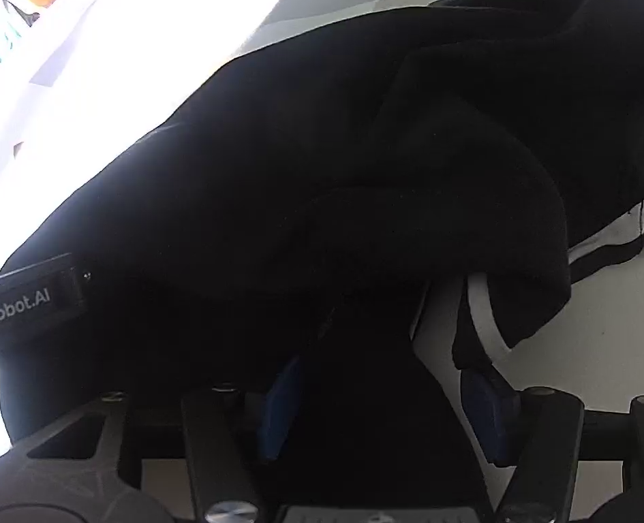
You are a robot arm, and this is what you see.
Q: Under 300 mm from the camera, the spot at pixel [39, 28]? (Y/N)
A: N
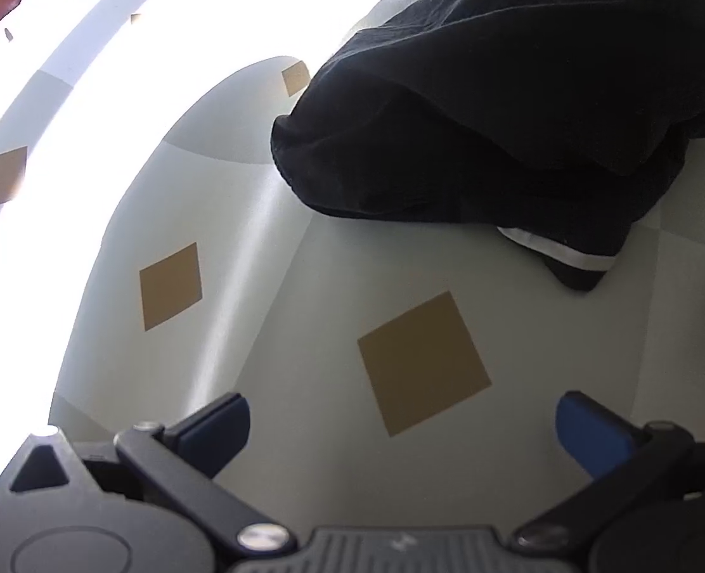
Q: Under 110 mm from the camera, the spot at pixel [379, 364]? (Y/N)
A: N
